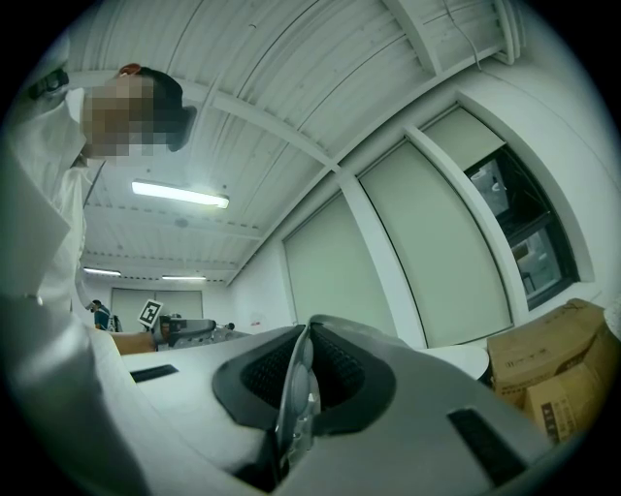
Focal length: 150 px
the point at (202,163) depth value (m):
1.28
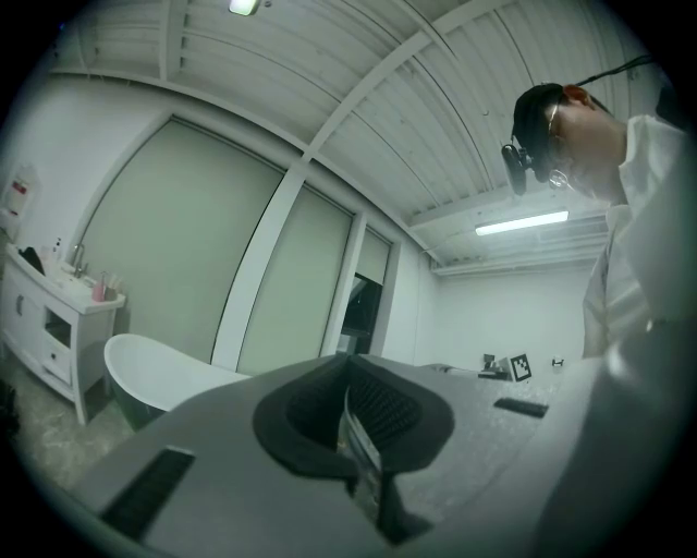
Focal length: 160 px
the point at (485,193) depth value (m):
1.46
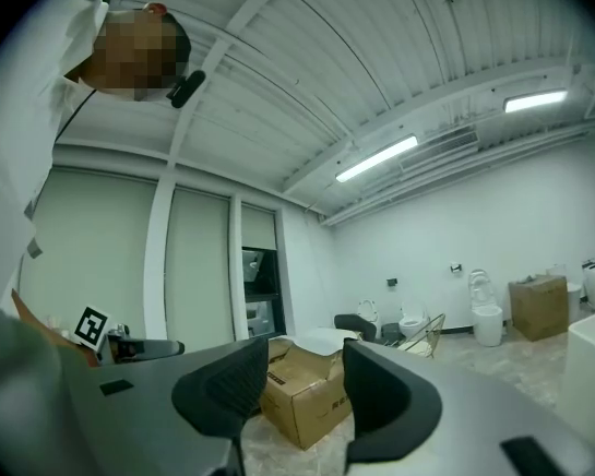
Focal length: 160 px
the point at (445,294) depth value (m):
2.04
